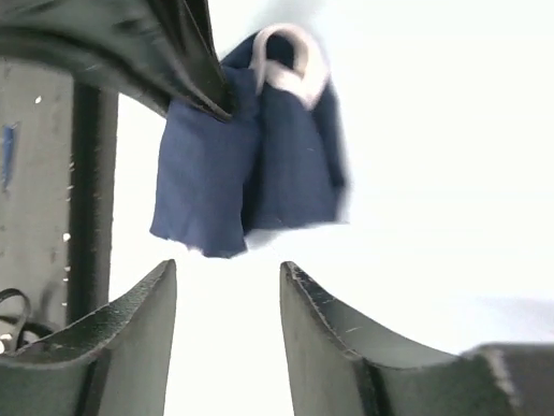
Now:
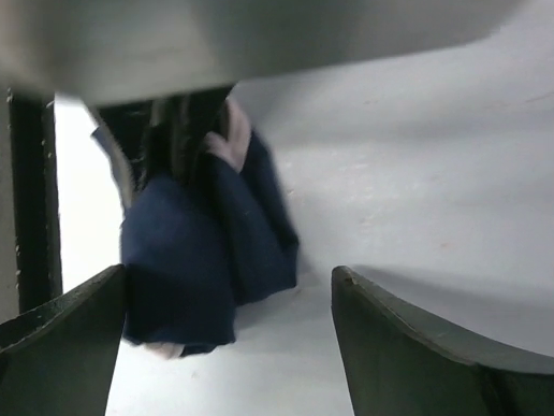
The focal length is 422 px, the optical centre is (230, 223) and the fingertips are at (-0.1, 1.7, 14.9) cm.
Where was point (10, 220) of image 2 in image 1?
[66, 137]
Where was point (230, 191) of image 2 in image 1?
[293, 127]
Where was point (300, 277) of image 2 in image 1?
[341, 214]
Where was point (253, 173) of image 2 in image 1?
[322, 116]
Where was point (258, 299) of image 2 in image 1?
[293, 224]
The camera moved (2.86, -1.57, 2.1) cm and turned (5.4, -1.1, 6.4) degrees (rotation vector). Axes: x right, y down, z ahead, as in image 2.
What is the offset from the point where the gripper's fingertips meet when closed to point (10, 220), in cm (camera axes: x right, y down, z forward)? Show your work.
Same point in image 1: (66, 137)
Lens distortion: small
Corrected for the turn = (66, 137) rotated by (-5.4, 1.1, -6.4) degrees = (71, 196)
Parallax in x = 71 - 10 = 61 px
Pixels from centre = 71 - 230 = -159 px
Depth = (focal length * move right - pixels from centre * move ahead) / parallax = (422 * 2.86 - (-159) * 2.1) / 61 = (1206.92 - (-333.9)) / 61 = 1540.82 / 61 = 25.3 cm
Right of the camera: about -13.4 cm
Down from the camera: about -0.1 cm
Offset = (right, down, depth) - fingertips = (-13.4, -0.1, 25.3) - (-0.1, 1.7, 14.9) = (-13.3, -1.8, 10.4) cm
Between the fingers? no
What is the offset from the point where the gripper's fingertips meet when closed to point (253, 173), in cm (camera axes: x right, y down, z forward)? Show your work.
Same point in image 1: (322, 116)
Lens distortion: small
Corrected for the turn = (322, 116) rotated by (-5.4, 1.1, -6.4) degrees = (318, 147)
Parallax in x = 318 - 253 = 65 px
Pixels from centre = 318 - 230 = 88 px
Depth = (focal length * move right - pixels from centre * move ahead) / parallax = (422 * 2.86 - 88 * 2.1) / 65 = (1206.92 - 184.8) / 65 = 1022.12 / 65 = 15.7 cm
Right of the camera = (x - centre x) * depth / focal length = (253 - 230) * 15.7 / 422 = 0.9 cm
Down from the camera = (y - centre y) * depth / focal length = (173 - 223) * 15.7 / 422 = -1.9 cm
Offset = (right, down, depth) - fingertips = (0.9, -1.9, 15.7) - (-0.1, 1.7, 14.9) = (1.0, -3.6, 0.8) cm
Between the fingers? no
